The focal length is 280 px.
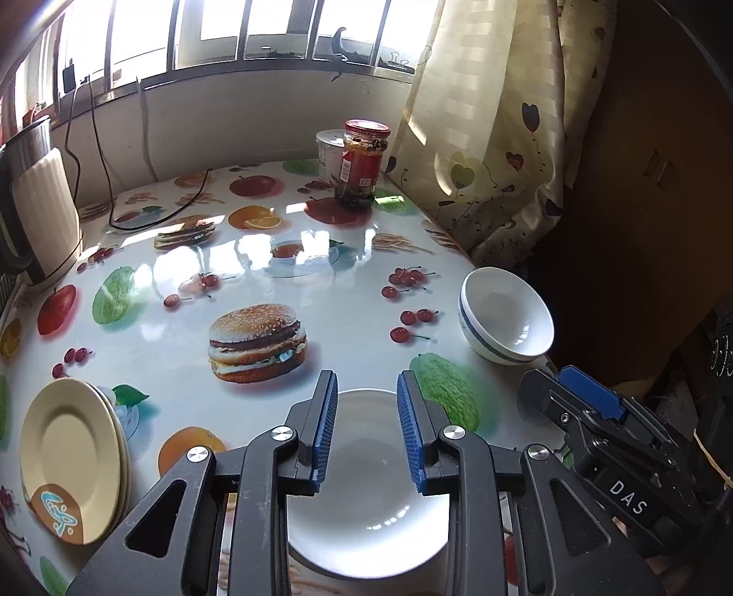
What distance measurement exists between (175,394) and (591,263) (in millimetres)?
1014

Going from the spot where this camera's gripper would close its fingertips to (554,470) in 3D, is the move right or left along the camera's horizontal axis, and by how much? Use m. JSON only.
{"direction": "right", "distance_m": 0.051}

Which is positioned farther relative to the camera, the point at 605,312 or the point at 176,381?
the point at 605,312

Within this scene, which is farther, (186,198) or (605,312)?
(605,312)

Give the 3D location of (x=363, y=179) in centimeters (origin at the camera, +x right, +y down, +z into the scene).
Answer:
(-0.1, -18.5, 37.9)

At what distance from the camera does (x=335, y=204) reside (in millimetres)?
421

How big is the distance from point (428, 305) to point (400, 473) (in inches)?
7.40

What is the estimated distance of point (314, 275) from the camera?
31.2cm

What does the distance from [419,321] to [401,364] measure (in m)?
0.059

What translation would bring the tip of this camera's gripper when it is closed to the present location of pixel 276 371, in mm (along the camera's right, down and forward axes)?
(-76, 20, 99)

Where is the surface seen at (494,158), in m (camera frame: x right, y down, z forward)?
(0.283, -0.325, 0.507)

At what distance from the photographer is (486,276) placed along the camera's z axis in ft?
0.909

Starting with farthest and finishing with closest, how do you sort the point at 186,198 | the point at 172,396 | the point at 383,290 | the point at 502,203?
the point at 502,203 → the point at 186,198 → the point at 383,290 → the point at 172,396

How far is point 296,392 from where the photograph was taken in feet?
0.727

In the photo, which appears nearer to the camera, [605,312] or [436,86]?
[436,86]

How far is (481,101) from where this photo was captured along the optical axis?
37.7cm

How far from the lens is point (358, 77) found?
0.446m

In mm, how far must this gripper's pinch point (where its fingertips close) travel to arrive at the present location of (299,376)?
118

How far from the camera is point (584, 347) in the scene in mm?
738

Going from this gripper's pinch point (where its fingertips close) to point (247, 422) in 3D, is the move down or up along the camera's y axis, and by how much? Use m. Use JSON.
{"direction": "down", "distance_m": 0.055}

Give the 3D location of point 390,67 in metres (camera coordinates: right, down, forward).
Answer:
(0.057, -0.540, 0.461)

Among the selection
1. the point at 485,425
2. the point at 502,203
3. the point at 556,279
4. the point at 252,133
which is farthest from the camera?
the point at 556,279

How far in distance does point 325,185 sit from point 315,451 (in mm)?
469

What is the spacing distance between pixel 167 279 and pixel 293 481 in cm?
30.0

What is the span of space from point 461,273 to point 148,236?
445 mm

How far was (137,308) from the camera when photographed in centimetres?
23.3

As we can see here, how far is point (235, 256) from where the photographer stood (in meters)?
0.308
